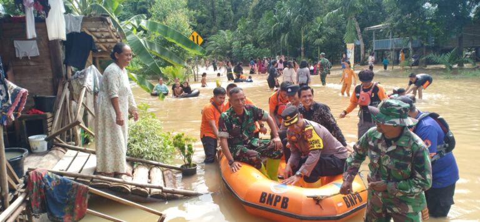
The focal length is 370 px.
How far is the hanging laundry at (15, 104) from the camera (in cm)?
328.1
